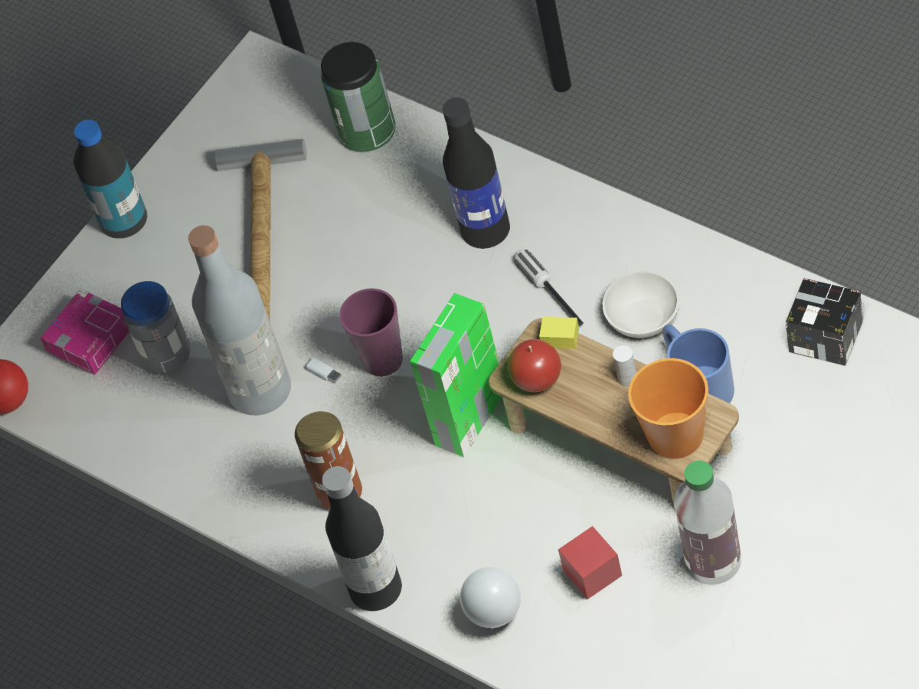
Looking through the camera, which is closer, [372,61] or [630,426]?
[630,426]

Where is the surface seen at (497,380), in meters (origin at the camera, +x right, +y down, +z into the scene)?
(0.043, 0.041, 3.309)

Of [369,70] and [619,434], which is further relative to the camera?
[369,70]

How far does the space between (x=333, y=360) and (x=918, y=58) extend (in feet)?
4.393

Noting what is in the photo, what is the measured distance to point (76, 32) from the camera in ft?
15.436

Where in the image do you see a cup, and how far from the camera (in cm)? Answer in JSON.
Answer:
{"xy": [670, 406], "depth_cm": 323.4}

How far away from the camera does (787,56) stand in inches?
175.22

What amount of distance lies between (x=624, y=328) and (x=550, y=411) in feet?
0.624

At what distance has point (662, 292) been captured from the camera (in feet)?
11.245

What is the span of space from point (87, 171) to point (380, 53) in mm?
1139

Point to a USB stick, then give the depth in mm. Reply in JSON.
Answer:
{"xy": [323, 370], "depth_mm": 3445}

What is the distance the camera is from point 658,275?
341.8 cm

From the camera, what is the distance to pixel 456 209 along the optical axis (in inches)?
137.03

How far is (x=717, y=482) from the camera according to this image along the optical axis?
3.107 metres

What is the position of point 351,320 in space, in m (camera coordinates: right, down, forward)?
(-0.124, -0.028, 3.406)

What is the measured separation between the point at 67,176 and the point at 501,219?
1.236 meters

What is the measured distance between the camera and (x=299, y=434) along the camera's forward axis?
324.6 cm

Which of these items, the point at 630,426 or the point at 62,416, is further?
the point at 62,416

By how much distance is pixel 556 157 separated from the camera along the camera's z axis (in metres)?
4.410
